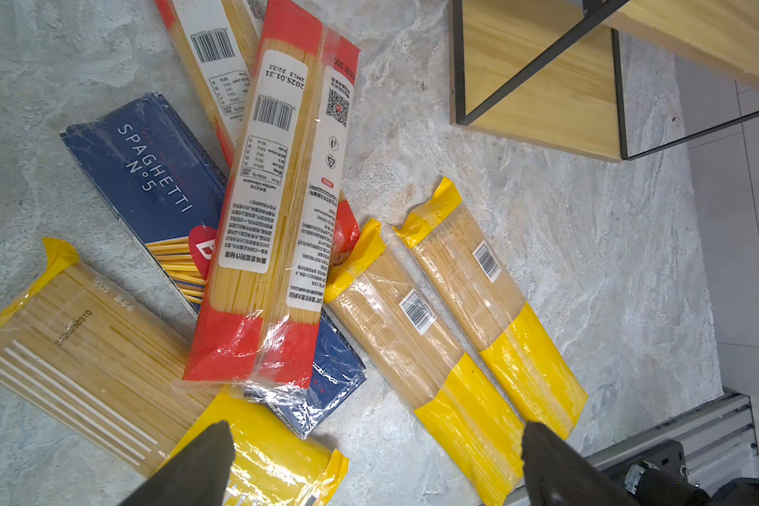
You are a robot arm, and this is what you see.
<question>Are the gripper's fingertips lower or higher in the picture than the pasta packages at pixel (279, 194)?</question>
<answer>In the picture, the gripper's fingertips appear lower than the pasta packages at pixel (279, 194).</answer>
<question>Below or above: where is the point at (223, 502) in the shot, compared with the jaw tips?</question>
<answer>In the shot, the point at (223, 502) is below the jaw tips.</answer>
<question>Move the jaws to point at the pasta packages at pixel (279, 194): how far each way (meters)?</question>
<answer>0.076 m left and 0.009 m up in the gripper frame.</answer>
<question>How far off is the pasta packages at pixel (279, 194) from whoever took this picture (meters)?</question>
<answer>Roughly 0.246 m from the viewpoint.</answer>
